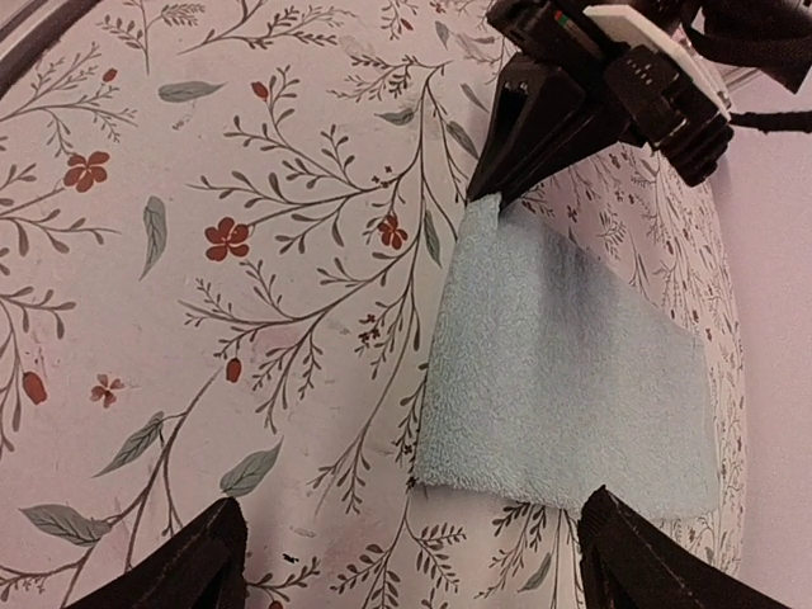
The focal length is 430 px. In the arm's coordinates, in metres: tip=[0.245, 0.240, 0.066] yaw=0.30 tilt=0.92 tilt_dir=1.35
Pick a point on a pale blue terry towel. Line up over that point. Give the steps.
Pale blue terry towel: pixel (567, 390)
Going straight down, the gripper lands at: (321, 496)
Gap right in the image: about 0.134 m
Gap up in the image: about 0.042 m
Image right, in the arm's axes = (cos(yaw), sin(yaw)) = (cos(0.30), sin(0.30)) = (0.955, 0.296)
Image up, in the arm's axes = (-sin(yaw), cos(yaw)) = (-0.296, 0.955)
Move = gap right * image right + gap up * image up = 0.134 * (0.955, 0.296) + 0.042 * (-0.296, 0.955) = (0.116, 0.080) m
Goal = tip + move = (0.245, 0.240) + (0.116, 0.080) = (0.361, 0.320) m
Length of the move = sqrt(0.116^2 + 0.080^2) = 0.141 m
Already lined up (within 0.02 m)? 0.141 >= 0.02, so no
